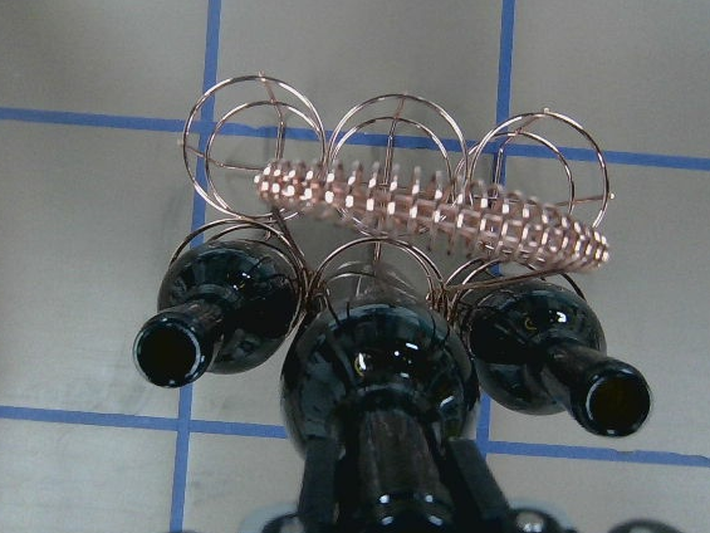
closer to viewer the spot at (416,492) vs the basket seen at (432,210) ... The spot at (416,492)
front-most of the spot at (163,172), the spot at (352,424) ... The spot at (352,424)
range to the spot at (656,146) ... 46.5 centimetres
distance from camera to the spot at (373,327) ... 20.7 centimetres
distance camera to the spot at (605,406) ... 21.4 centimetres
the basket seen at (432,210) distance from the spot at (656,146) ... 38.4 centimetres
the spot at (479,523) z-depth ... 11.3 centimetres
